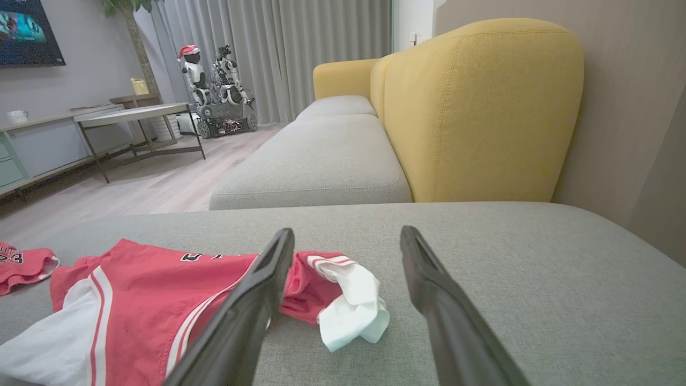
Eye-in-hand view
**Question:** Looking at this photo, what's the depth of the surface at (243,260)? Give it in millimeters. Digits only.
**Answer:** 290

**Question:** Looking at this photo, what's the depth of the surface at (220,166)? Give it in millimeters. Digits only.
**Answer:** 2050

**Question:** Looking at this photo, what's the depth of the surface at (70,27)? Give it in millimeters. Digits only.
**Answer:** 2184

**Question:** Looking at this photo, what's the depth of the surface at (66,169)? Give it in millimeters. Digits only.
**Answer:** 1904

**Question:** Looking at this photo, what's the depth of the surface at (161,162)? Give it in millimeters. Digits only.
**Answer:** 2328

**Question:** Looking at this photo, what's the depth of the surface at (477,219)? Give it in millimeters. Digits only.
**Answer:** 421

